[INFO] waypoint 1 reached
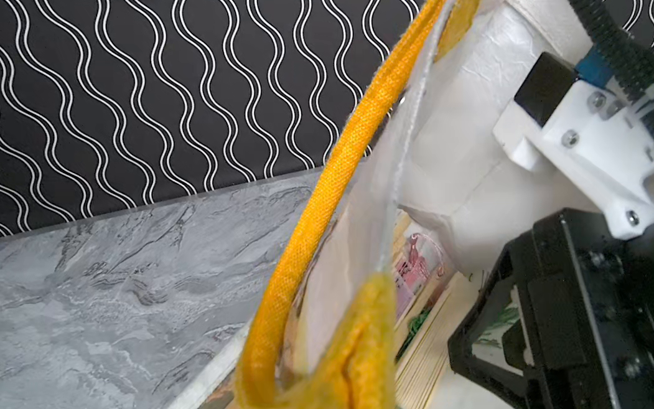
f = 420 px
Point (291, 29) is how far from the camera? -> 0.478 m
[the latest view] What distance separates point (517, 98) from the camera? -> 0.162 m
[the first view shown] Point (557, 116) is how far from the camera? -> 0.149 m
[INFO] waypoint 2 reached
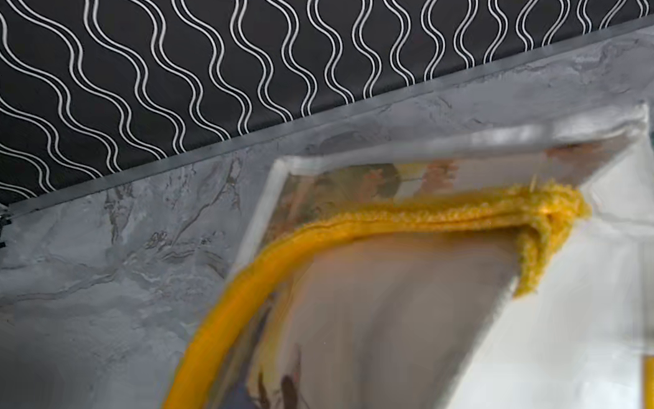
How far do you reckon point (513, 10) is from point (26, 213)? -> 0.601 m
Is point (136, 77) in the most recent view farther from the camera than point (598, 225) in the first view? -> yes
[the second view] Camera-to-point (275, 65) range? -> 0.475 m
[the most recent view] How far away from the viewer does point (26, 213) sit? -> 0.527 m
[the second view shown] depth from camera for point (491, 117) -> 0.441 m
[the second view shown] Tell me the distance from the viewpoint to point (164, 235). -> 0.464 m
